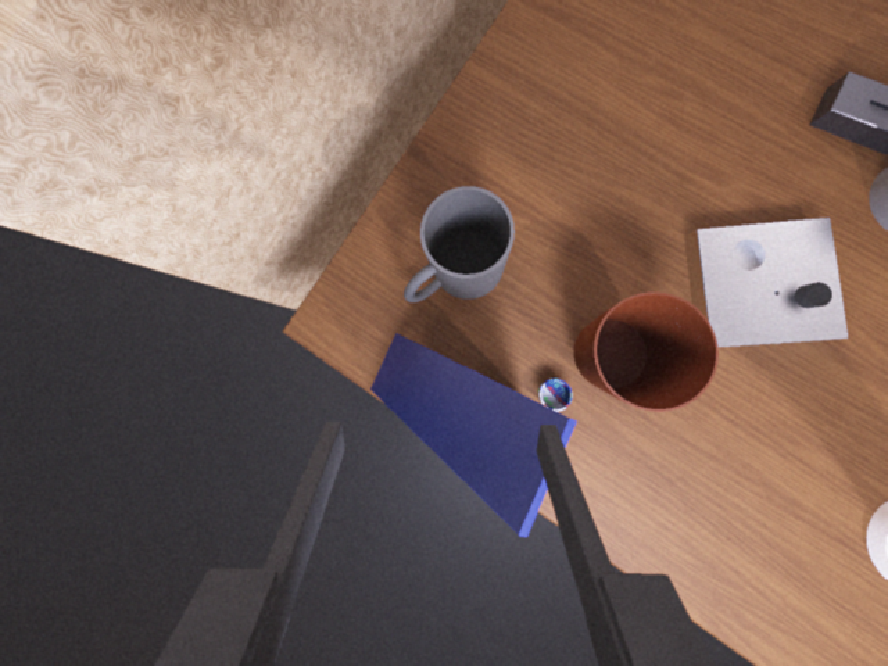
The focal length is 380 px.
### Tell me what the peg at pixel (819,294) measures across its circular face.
about 23mm

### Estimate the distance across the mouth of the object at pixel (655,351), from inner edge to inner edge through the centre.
about 90mm

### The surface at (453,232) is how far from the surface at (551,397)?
about 201mm

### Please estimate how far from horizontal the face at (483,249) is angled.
about 0 degrees

